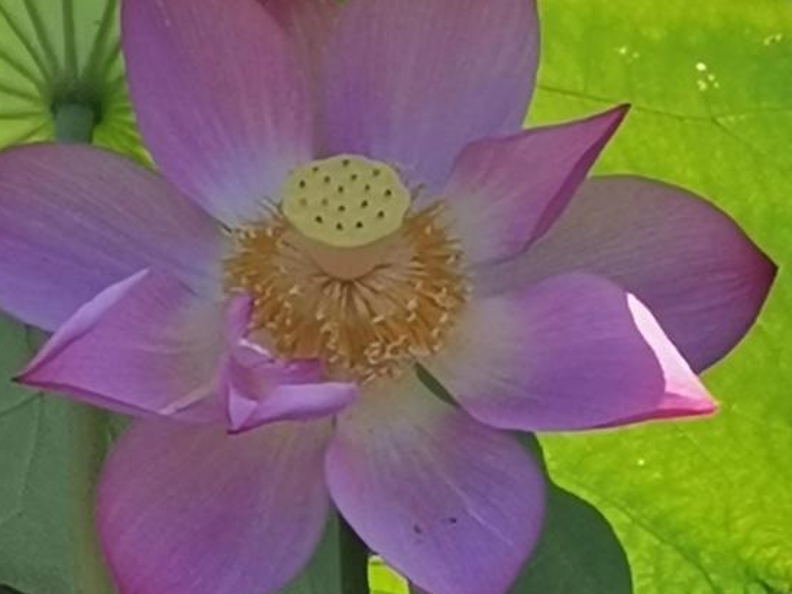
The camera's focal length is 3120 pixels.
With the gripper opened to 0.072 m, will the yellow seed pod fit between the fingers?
Yes
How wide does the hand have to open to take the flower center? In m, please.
About 0.057 m
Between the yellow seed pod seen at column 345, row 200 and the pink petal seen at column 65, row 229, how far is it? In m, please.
About 0.070 m
